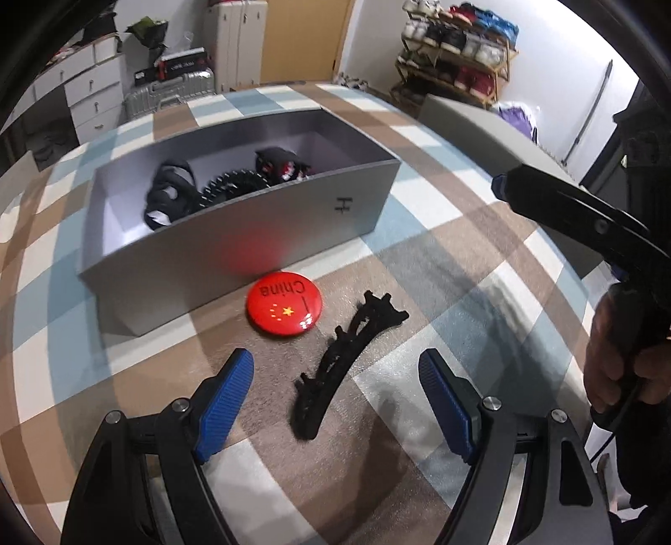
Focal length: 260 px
> Depth of the red badge @ <282, 310> from the viewer?
136 mm
> Distance from camera: which is greater, the black hair clip @ <342, 369> or the point at <480, 201>?
the point at <480, 201>
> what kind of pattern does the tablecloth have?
a blue, brown and white check
> Can you estimate how far the black hair clip @ <342, 369> is from the red badge @ <282, 310>?
44 mm
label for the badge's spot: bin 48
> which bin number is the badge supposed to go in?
bin 48
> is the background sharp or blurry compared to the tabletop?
blurry
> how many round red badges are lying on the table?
there is one.
